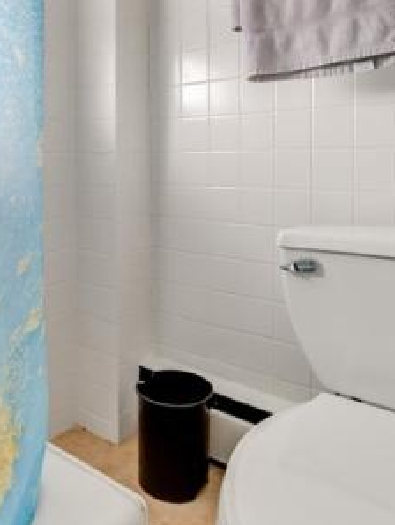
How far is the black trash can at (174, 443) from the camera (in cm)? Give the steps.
Edges: (175, 369), (168, 503)
True size ≈ 35.6 cm
Size in pixels = √((175 - 168)² + (503 - 369)²) = 134 px
Focal length ≈ 510 px
Depth = focal length × true size / size in pixels = 510 × 35.6 / 134 = 135.5 cm
